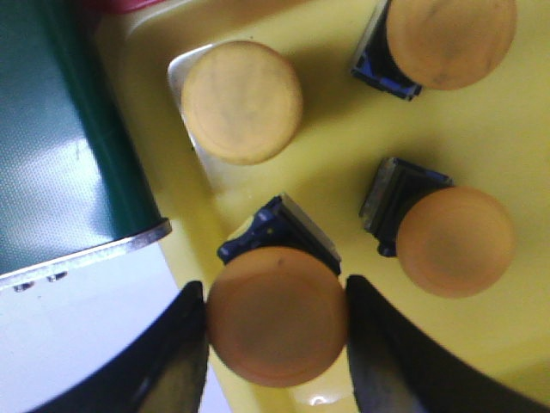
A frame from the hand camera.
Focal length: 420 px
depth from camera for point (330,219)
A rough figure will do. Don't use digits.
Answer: twenty-two centimetres
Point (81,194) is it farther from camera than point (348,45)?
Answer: no
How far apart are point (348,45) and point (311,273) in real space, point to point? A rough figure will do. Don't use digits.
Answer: fourteen centimetres
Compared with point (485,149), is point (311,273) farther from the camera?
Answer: no
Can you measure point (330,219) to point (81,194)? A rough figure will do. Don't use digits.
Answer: twelve centimetres
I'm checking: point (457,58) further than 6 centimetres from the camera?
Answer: yes
